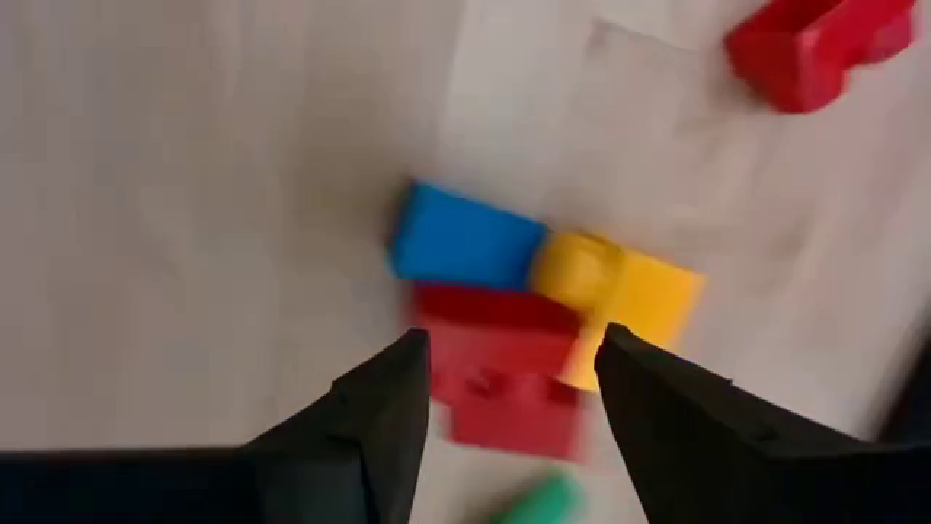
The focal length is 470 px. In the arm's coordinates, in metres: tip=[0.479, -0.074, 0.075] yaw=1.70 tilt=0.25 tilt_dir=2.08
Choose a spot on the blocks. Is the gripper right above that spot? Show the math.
Blocks: pixel (531, 312)
Spot straight below the gripper: (458, 272)
Gap right in the image ≈ 0.024 m
Gap up in the image ≈ -0.014 m
Image right, in the arm's axes = (cos(yaw), sin(yaw)) = (cos(1.70), sin(1.70)) = (-0.129, 0.992)
Image up, in the arm's axes = (-sin(yaw), cos(yaw)) = (-0.992, -0.129)
Move = gap right × image right + gap up × image up = 0.024 × (-0.129, 0.992) + (-0.014) × (-0.992, -0.129) = (0.011, 0.026) m
New position = tip + move = (0.479, -0.074) + (0.011, 0.026) = (0.490, -0.048) m
Length of the move = √(0.011² + 0.026²) = 0.028 m
Lined up (within 0.02 m)? 0.028 ≥ 0.02, so no
